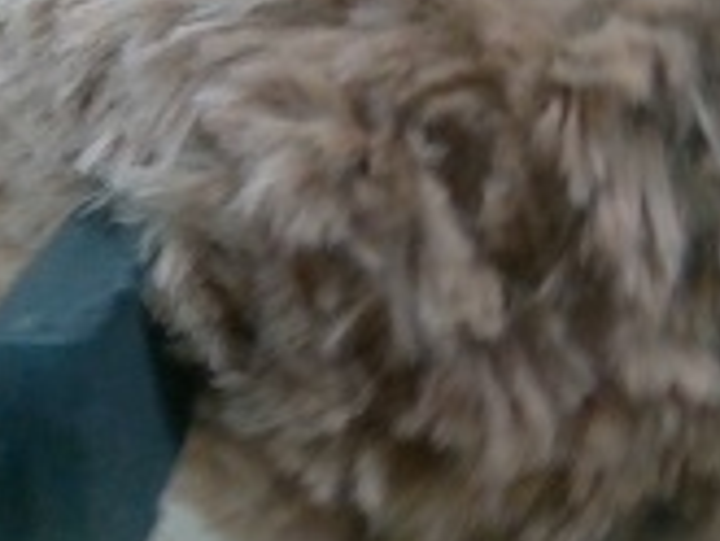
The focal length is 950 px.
The distance from the camera to the spot at pixel <403, 163> is 3.1 inches.
From the lens, the spot at pixel <560, 272> is about 3.1 inches away.
The depth of the bear at pixel <456, 45> is 3.0 inches.
In this image, the depth of the spot at pixel <552, 111> is roughly 2.9 inches.
